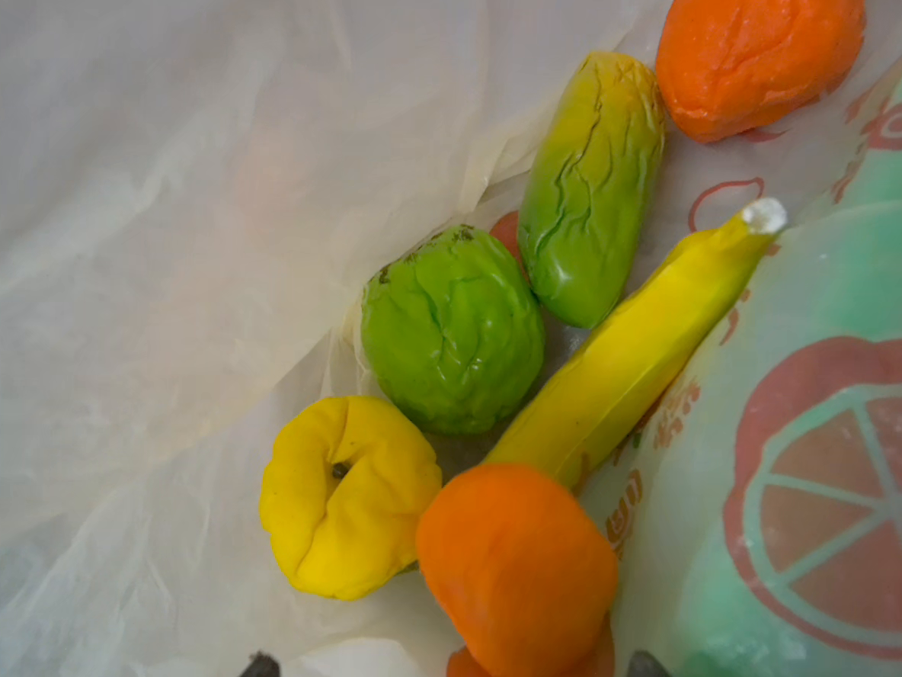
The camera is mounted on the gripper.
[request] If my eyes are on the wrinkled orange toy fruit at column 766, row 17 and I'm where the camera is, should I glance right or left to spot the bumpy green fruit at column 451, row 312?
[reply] left
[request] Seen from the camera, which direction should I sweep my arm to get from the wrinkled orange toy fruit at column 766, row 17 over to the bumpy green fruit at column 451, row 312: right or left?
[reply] left
